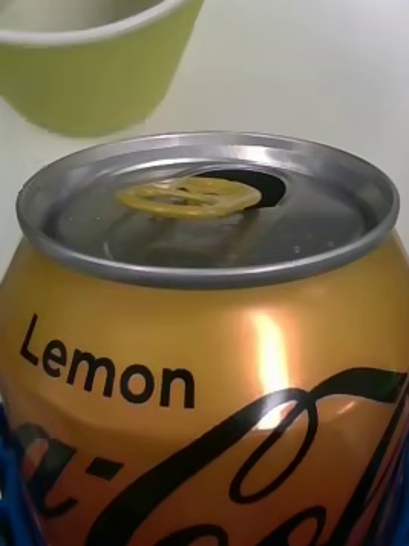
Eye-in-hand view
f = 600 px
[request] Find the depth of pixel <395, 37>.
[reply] Looks like 54.0 cm.
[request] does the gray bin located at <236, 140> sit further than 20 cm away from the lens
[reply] I can't find the gray bin in this picture.
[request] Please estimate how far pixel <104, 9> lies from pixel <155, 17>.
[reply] About 27.0 cm.
